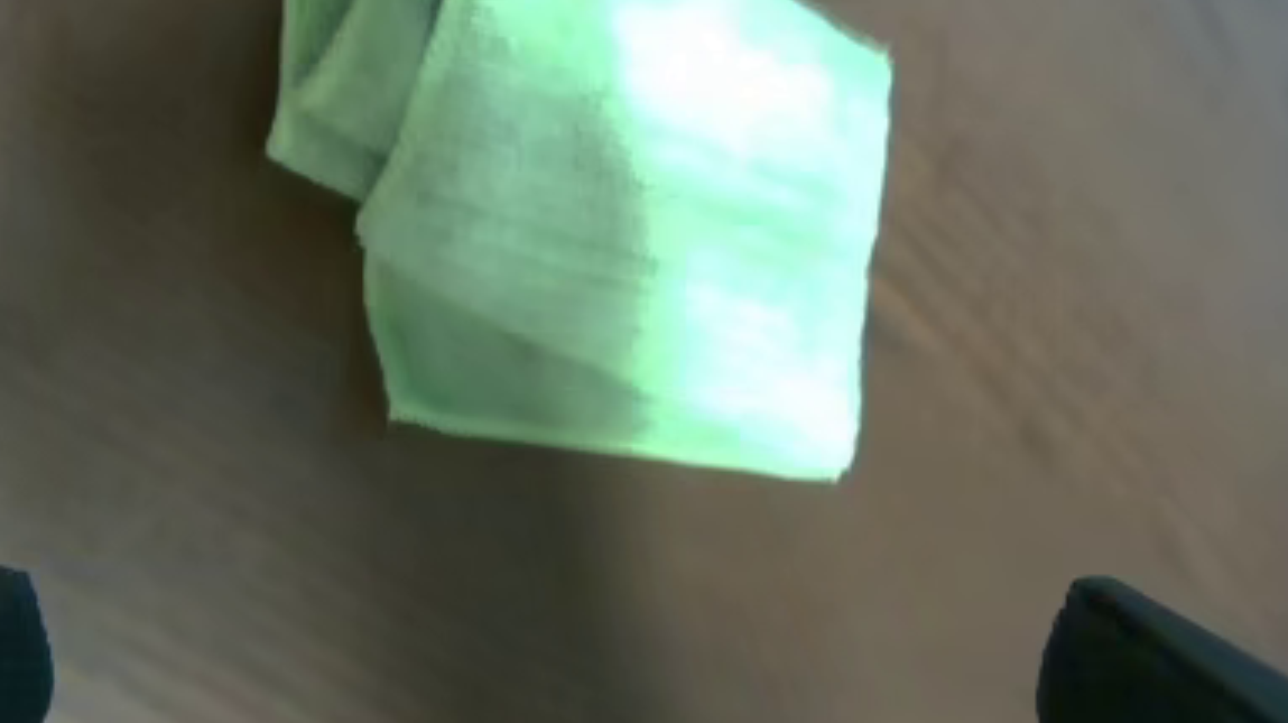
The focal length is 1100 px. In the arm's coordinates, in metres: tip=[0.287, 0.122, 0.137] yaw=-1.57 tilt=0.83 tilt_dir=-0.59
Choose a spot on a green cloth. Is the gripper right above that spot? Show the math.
Green cloth: at (596, 122)
Where the gripper would land: (139, 532)
Error right in the image ≈ 0.077 m
Error up in the image ≈ 0.086 m
Image right, in the arm's axes = (cos(yaw), sin(yaw)) = (cos(-1.57), sin(-1.57)) = (0.001, -1.000)
Image up, in the arm's axes = (-sin(yaw), cos(yaw)) = (1.000, 0.001)
Move = error right · image right + error up · image up = 0.077 · (0.001, -1.000) + 0.086 · (1.000, 0.001) = (0.086, -0.077) m
Goal = tip + move = (0.287, 0.122) + (0.086, -0.077) = (0.373, 0.045) m
Length of the move = √(0.086² + (-0.077)²) = 0.115 m
Lined up (within 0.02 m)? 0.115 ≥ 0.02, so no
